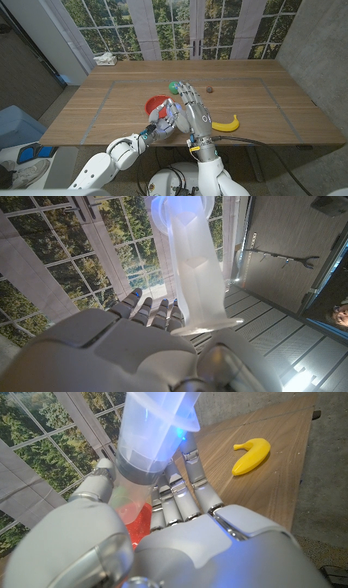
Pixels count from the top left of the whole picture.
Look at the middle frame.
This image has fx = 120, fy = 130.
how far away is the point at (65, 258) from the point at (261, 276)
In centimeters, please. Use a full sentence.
The segment joining the point at (261, 276) and the point at (65, 258) has a length of 234.3cm.
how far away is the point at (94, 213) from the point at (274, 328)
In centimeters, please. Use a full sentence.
The segment joining the point at (274, 328) and the point at (94, 213) has a length of 212.6cm.
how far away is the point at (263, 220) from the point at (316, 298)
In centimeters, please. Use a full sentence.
The segment joining the point at (316, 298) and the point at (263, 220) has a length of 112.3cm.
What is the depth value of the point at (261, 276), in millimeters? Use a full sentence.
Seen from the camera, the point at (261, 276) lies at a depth of 1950mm.
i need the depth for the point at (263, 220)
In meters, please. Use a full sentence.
From where the picture was taken, the point at (263, 220) is about 1.684m away.
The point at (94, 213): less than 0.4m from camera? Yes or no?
No.
